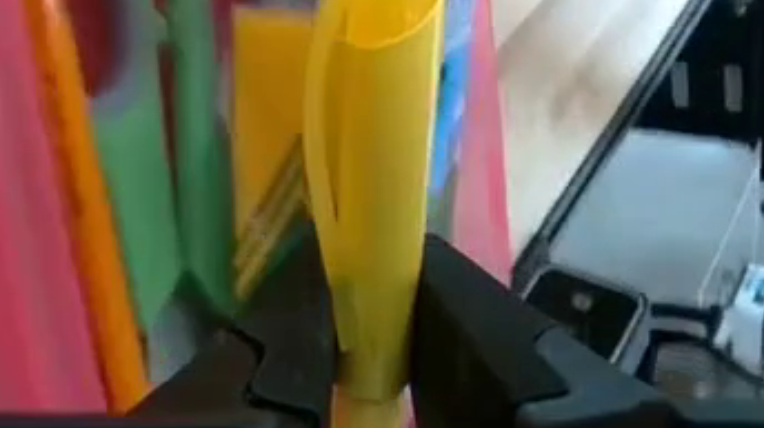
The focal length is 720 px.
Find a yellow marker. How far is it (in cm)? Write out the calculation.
Location: (374, 56)
Opposite edges: (313, 216), (424, 226)
Size in pixels = sqrt((424 - 313)^2 + (226 - 216)^2) = 111 px
Real size: about 1.3 cm
Distance = focal length * real size / size in pixels = 720 * 1.3 / 111 = 8.4 cm
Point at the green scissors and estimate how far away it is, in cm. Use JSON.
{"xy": [172, 220], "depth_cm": 14.7}
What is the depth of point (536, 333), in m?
0.072
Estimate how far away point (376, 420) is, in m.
0.092
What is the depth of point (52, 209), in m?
0.137
